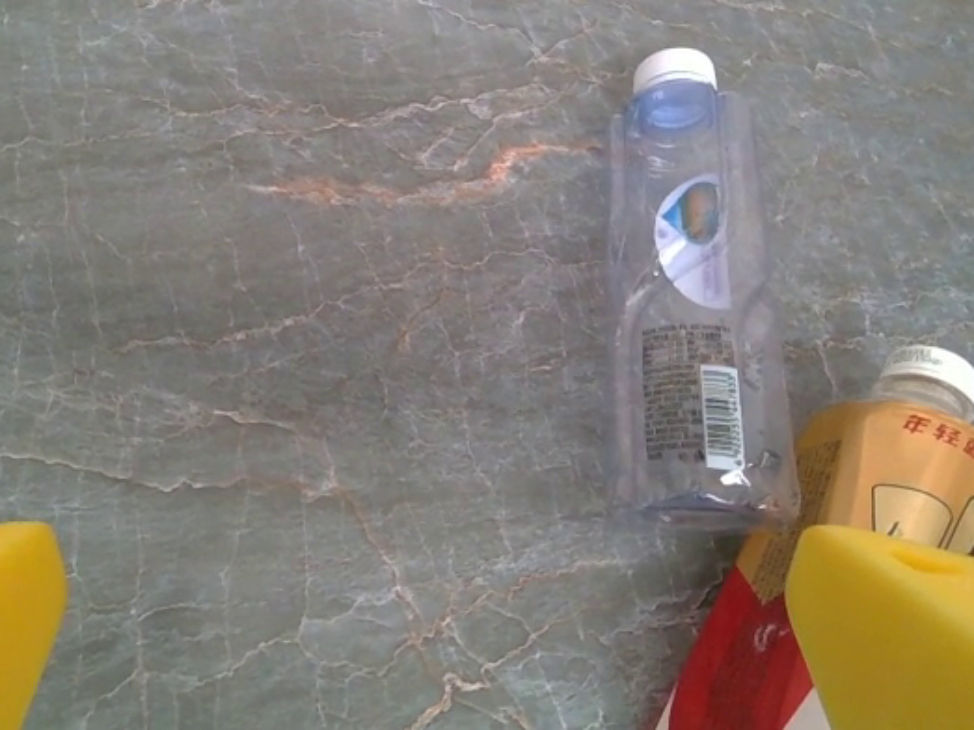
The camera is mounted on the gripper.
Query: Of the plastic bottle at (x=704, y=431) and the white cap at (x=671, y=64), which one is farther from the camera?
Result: white cap
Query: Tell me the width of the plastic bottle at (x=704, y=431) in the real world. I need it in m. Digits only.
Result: 0.05
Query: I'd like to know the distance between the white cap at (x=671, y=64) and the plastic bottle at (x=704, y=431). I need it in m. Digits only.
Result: 0.15
